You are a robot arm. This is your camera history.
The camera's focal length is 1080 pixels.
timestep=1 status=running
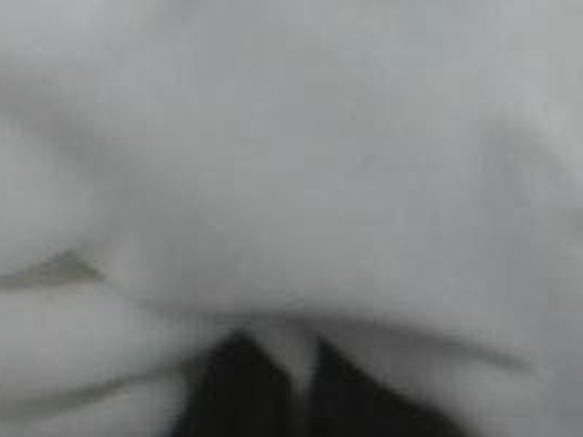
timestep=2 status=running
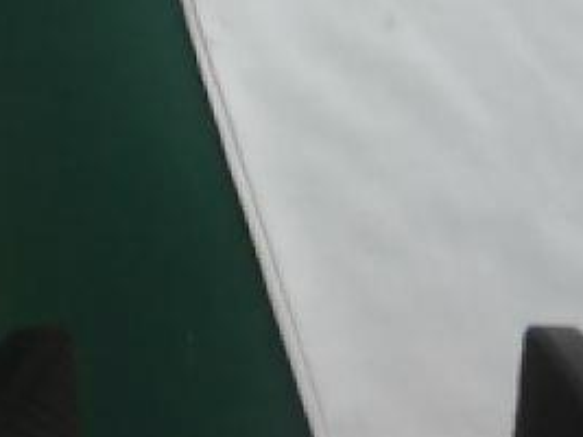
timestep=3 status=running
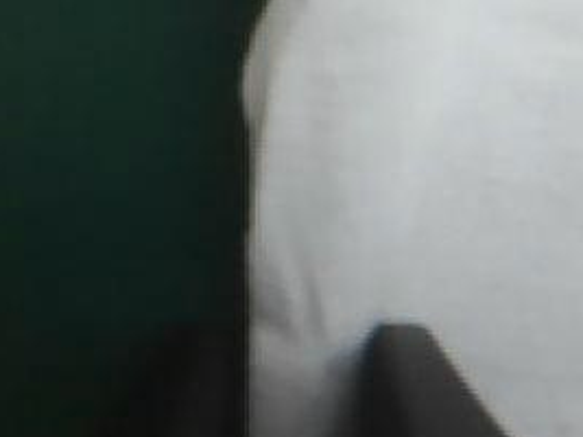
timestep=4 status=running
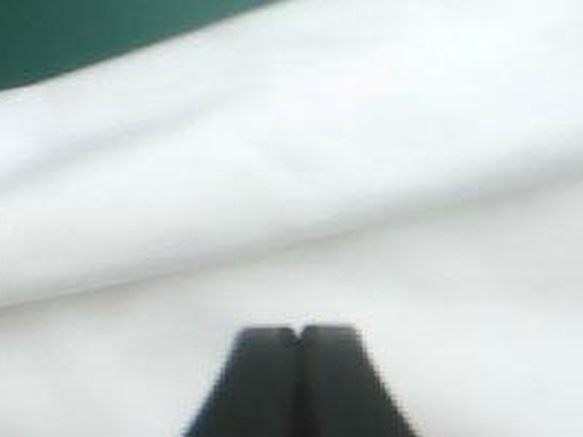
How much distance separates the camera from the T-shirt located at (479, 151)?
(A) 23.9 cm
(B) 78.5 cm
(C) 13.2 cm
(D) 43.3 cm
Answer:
(A)
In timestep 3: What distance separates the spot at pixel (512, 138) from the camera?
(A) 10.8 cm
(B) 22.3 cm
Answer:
(A)
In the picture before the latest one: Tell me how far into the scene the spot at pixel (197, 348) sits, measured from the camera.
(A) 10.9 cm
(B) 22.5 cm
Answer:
(A)
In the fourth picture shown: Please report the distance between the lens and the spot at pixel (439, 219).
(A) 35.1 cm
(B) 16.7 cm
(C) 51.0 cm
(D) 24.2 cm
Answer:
(D)
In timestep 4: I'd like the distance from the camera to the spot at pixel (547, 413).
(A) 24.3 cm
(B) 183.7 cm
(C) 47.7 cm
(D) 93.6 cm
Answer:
(A)
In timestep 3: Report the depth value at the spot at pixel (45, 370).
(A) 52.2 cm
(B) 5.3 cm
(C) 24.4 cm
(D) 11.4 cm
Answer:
(D)
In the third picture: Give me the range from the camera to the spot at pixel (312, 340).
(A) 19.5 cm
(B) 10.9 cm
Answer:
(B)
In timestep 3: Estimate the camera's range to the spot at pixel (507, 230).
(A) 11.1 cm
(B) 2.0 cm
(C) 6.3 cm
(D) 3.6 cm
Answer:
(A)
